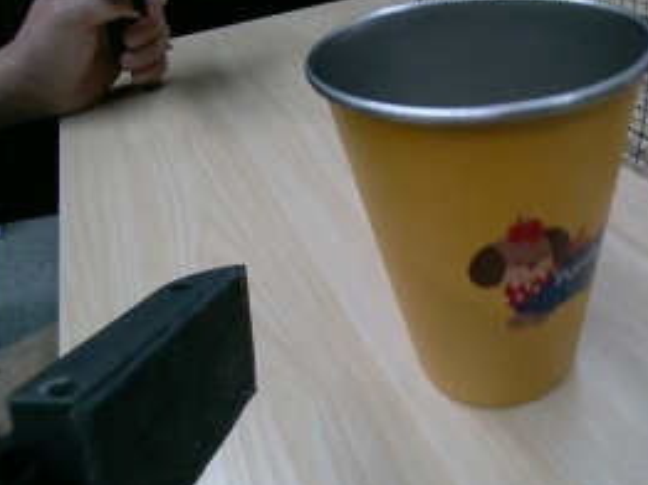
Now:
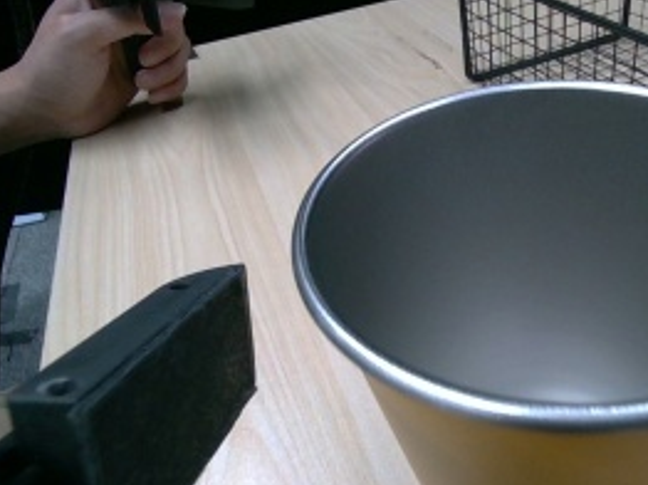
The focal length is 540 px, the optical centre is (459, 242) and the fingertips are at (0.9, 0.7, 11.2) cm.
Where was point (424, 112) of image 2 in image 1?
[389, 13]
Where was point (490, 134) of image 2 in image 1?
[437, 30]
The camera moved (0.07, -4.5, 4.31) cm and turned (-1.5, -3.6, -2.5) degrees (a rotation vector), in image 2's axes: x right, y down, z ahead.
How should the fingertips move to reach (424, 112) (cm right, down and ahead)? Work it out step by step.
Match in image 1: (389, 13)
Lens distortion: small
Without the rotation = (389, 13) rotated by (1.5, 3.6, 2.5) degrees = (433, -5)
Parallax in y = -5 - 112 = -117 px
Pixels from centre = -5 - 242 = -247 px
Depth = (focal length * move down - pixels from centre * move ahead) / parallax = (540 * (-4.5) - (-247) * 4.31) / (-117) = (-2430 - (-1064.57)) / (-117) = -1365.43 / (-117) = 11.7 cm
Right of the camera = (x - centre x) * depth / focal length = (424 - 459) * 11.7 / 540 = -0.8 cm
Down from the camera = (y - centre y) * depth / focal length = (112 - 242) * 11.7 / 540 = -2.8 cm
Offset = (right, down, depth) - fingertips = (-0.8, -2.8, 11.7) - (0.9, 0.7, 11.2) = (-1.7, -3.5, 0.5) cm
Between the fingers? no
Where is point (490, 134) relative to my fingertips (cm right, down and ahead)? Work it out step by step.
Match in image 1: (437, 30)
Lens distortion: small
Without the rotation = (437, 30) rotated by (1.5, 3.6, 2.5) degrees = (481, 13)
Parallax in y = 13 - 134 = -121 px
Pixels from centre = 13 - 242 = -229 px
Depth = (focal length * move down - pixels from centre * move ahead) / parallax = (540 * (-4.5) - (-229) * 4.31) / (-121) = (-2430 - (-986.99)) / (-121) = -1443.01 / (-121) = 11.9 cm
Right of the camera = (x - centre x) * depth / focal length = (490 - 459) * 11.9 / 540 = 0.7 cm
Down from the camera = (y - centre y) * depth / focal length = (134 - 242) * 11.9 / 540 = -2.4 cm
Offset = (right, down, depth) - fingertips = (0.7, -2.4, 11.9) - (0.9, 0.7, 11.2) = (-0.2, -3.1, 0.7) cm
Between the fingers? no
